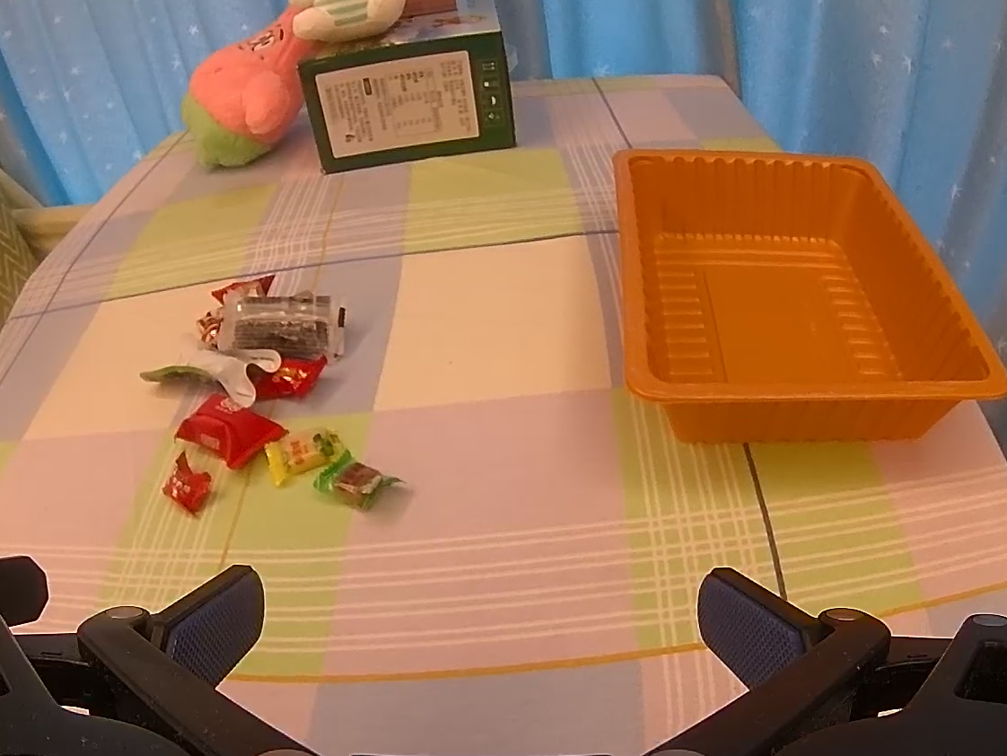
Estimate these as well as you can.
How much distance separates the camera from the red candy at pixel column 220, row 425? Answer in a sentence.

From the viewpoint of this photo, the red candy at pixel column 220, row 425 is 393 millimetres away.

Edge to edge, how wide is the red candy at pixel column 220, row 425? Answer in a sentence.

The span of the red candy at pixel column 220, row 425 from edge to edge is 35 millimetres.

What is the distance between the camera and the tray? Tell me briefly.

The tray sits 442 millimetres from the camera.

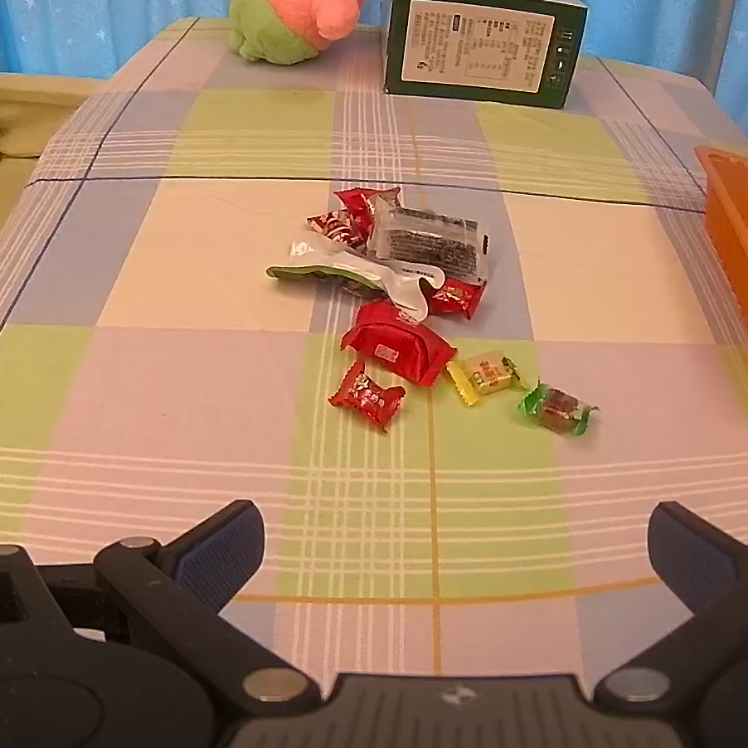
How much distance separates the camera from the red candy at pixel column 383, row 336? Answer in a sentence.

From the viewpoint of this photo, the red candy at pixel column 383, row 336 is 369 millimetres away.

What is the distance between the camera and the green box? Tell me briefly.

The green box sits 594 millimetres from the camera.

